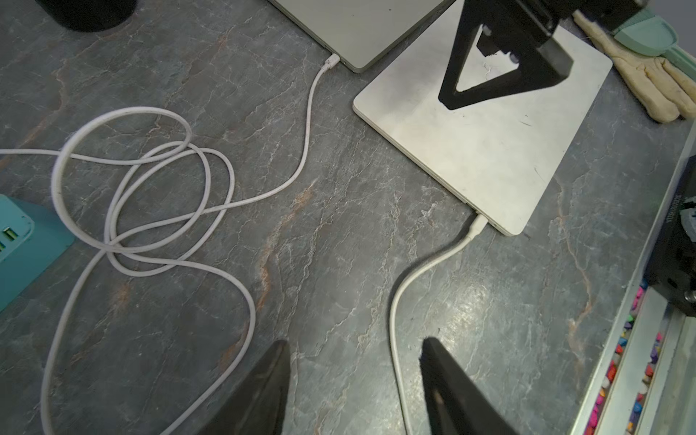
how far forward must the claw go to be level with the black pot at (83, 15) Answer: 25.7 cm
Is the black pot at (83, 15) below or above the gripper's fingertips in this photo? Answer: Above
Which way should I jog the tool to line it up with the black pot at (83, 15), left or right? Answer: Left
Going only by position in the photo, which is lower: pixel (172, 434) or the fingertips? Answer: Pixel (172, 434)
